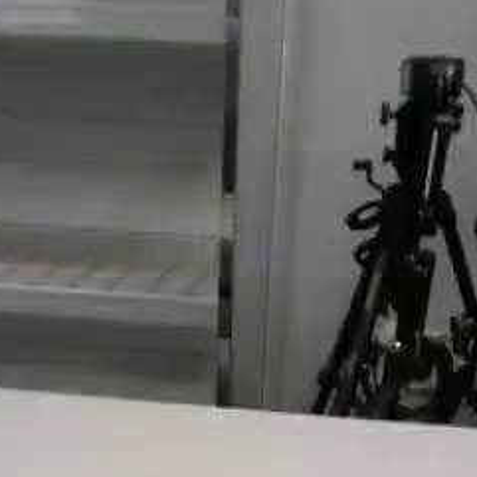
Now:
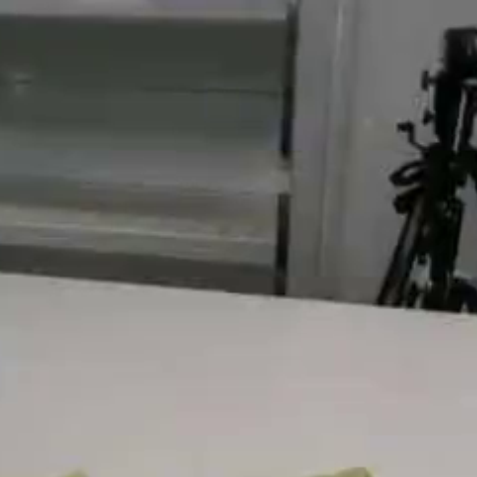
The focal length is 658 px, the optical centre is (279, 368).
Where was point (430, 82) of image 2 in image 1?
[391, 116]
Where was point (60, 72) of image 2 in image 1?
out of view
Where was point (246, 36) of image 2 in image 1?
[180, 61]
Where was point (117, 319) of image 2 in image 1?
out of view
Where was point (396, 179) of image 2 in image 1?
[352, 222]
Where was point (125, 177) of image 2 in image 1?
[44, 217]
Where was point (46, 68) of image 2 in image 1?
out of view
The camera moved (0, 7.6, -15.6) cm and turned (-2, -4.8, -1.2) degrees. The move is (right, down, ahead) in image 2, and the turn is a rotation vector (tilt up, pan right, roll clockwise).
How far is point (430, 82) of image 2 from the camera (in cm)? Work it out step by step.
Match in image 1: (391, 116)
Lens distortion: small
Without the rotation = (391, 116) rotated by (2, 4.8, 1.2) degrees = (456, 87)
Parallax in x = 456 − 430 = 26 px
Pixels from centre = 456 − 279 = 177 px
Depth = (focal length × move right − pixels from centre × move ahead) / parallax = (658 × 0 − 177 × (-15.6)) / 26 = (0 − (-2761.2)) / 26 = 2761.2 / 26 = 106.2 cm
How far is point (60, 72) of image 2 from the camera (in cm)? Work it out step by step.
Match in image 1: out of view, so can't triangulate
Estimated depth ≈ 136.1 cm
